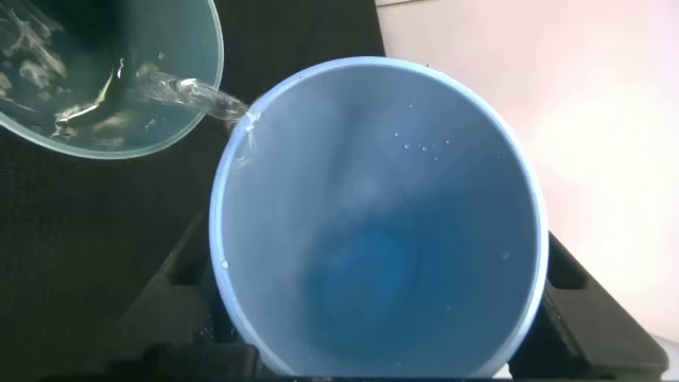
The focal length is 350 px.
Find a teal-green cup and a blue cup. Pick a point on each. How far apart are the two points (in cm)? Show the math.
Teal-green cup: at (106, 73), depth ≈ 17.1 cm
Blue cup: at (383, 222), depth ≈ 12.5 cm
Gap across the image ≈ 15.0 cm
Depth gap = 17.1 − 12.5 = 4.6 cm
Straight-line distance = √(gap across the image² + depth gap²) = √(15.0² + 4.6²) = 15.7 cm
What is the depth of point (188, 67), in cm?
13.0
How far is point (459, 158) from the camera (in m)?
0.10
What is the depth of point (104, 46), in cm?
16.8
